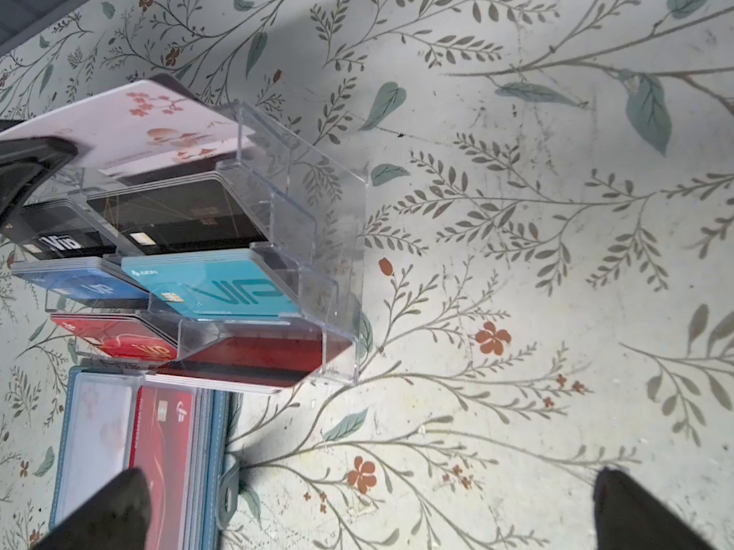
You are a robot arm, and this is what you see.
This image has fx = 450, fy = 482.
To lose sight of the holder seen at (222, 437) as quickly as possible by panning, which way should the camera go, left or right? Return JSON.
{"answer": "right"}

Suppose the white card seen at (143, 124) and the red card seen at (165, 437) were shifted, keeping their distances from the camera, so it looked straight through both. Which would be in front, the red card seen at (165, 437) or the white card seen at (143, 124)? Return JSON.
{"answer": "the white card"}

With focus locked on the white card seen at (143, 124), does the red card seen at (165, 437) sit in front of the focus or behind the focus? Return JSON.
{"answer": "behind the focus"}

